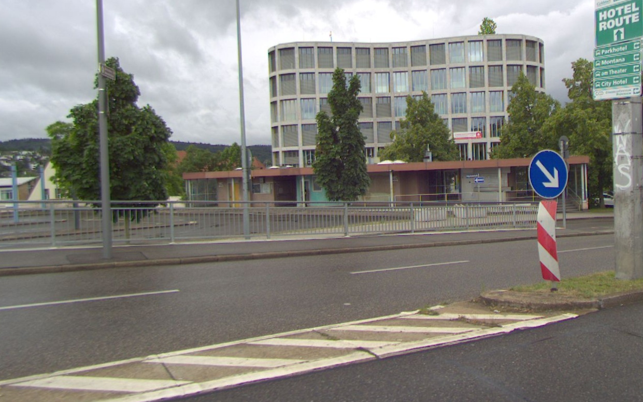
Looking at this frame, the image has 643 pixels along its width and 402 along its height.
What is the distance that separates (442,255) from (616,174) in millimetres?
4496

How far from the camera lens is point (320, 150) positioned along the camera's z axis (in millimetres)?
15842

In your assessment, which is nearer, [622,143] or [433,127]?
[622,143]

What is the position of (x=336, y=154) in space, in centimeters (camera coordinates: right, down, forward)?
(51, -147, 1683)

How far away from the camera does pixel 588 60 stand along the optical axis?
280 inches

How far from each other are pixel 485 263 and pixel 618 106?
3816mm

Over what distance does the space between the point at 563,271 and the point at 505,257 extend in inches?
102

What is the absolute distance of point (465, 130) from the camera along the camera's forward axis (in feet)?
239

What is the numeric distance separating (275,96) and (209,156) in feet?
48.4

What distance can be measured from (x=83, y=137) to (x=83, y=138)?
0.58 m

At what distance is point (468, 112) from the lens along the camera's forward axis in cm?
7253

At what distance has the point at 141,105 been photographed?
1369cm

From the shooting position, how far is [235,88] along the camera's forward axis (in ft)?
49.2

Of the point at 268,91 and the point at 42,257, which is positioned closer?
the point at 42,257

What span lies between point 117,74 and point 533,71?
72689mm

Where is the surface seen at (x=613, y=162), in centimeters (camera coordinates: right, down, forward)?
(420, -52, 695)

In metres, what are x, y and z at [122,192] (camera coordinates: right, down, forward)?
(-4.86, -0.21, 13.16)

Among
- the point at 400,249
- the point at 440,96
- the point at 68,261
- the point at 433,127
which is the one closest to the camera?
the point at 68,261

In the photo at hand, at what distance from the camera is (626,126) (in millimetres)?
6805

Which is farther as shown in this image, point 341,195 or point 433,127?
point 433,127

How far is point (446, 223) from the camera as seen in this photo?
17.2 meters

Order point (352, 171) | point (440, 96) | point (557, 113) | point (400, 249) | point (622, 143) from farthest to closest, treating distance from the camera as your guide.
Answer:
point (440, 96) > point (557, 113) > point (352, 171) > point (400, 249) > point (622, 143)

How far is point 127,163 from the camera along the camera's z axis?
13.0 metres
